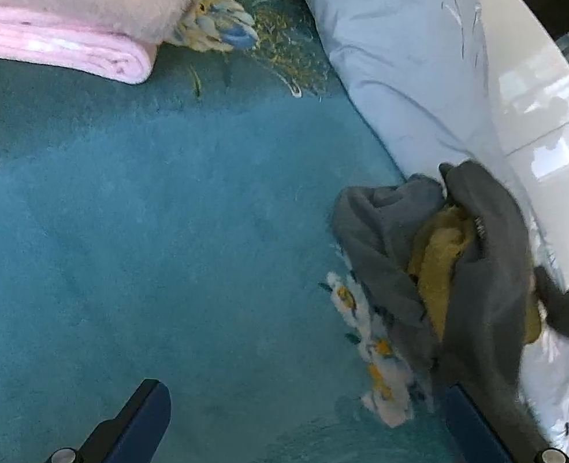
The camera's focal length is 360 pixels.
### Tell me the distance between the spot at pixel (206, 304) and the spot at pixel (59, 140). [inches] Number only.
6.5

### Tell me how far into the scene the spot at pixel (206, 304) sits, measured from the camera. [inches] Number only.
9.4

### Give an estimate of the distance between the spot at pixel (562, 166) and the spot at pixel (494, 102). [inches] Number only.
17.2

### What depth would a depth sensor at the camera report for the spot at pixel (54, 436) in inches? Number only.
5.4

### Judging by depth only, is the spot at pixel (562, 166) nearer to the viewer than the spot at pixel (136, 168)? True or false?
False

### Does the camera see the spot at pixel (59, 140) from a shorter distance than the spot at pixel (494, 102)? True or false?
True

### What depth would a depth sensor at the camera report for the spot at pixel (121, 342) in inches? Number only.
7.4

